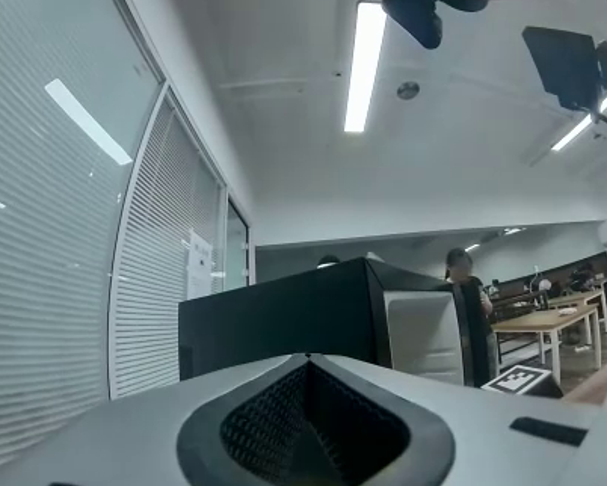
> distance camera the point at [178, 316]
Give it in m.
0.343 meters
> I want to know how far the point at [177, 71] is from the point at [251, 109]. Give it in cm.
134.2 centimeters
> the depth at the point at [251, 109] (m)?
2.362 meters
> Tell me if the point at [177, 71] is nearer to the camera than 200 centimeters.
yes
